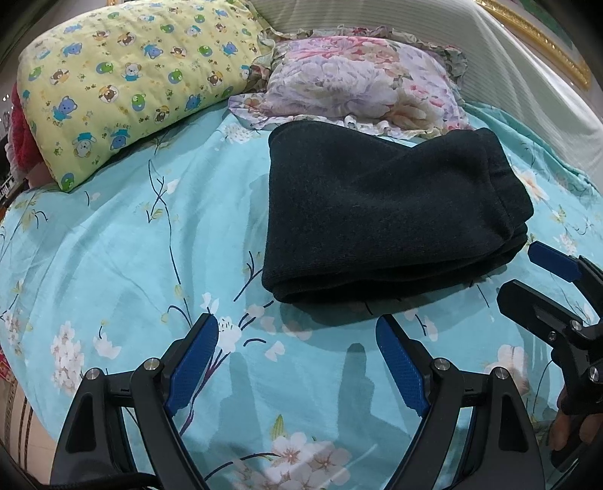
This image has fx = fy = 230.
Find the distance between the smooth turquoise floral sheet at <123, 241> and the camera. Use m. Answer in JSON. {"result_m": 0.181}
What depth does the camera see the ruffled floral pillow at <362, 83> at? Use m. Answer in JSON. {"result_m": 0.295}
In three-dimensional space, how far apart are the black fleece pants at <389, 210> and the ruffled floral pillow at <362, 83>? Use m. Answer in JSON. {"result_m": 0.317}
What distance is the black fleece pants at <389, 210> from the camera at? Use m. Answer in JSON. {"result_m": 0.117}
For this image, determine the depth of point <248, 394>. Use m. Answer in JSON. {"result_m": 0.111}
Let me check the distance from the smooth turquoise floral sheet at <123, 241> to point <452, 128>. Use m. Answer in JSON. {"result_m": 0.503}
